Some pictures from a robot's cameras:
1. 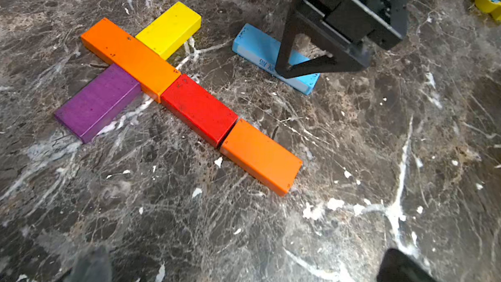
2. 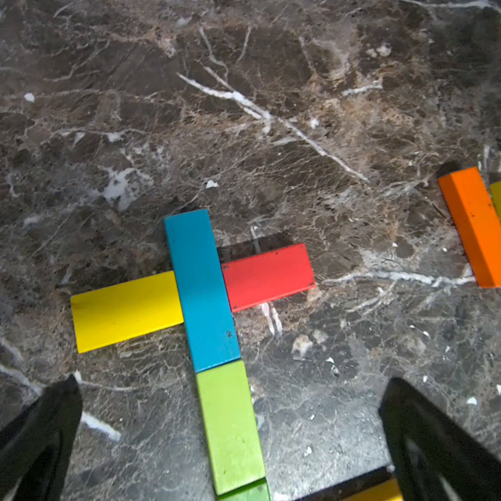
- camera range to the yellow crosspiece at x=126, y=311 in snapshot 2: 18cm
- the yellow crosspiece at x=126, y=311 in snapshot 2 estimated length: 6cm
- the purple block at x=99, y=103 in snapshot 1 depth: 21cm
